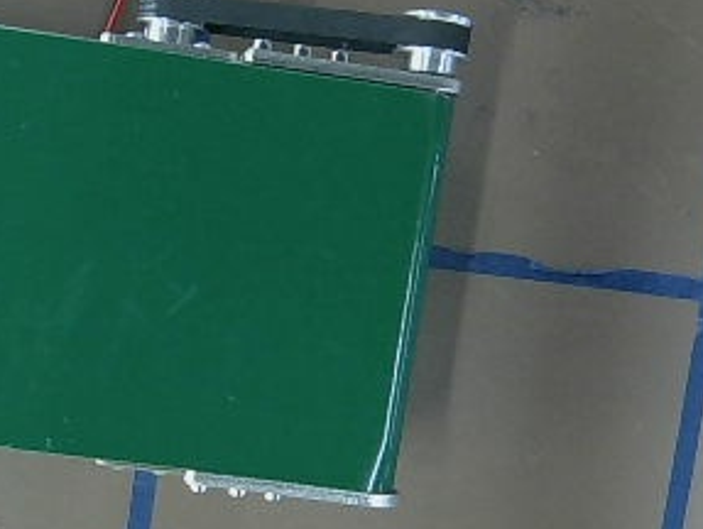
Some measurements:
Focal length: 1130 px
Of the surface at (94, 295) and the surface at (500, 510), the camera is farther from the surface at (500, 510).
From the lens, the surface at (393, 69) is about forty-two centimetres away.
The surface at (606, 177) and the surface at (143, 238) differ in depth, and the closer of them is the surface at (143, 238).
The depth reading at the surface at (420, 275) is forty-three centimetres.
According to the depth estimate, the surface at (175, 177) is forty centimetres from the camera.
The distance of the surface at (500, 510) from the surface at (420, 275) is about fourteen centimetres.
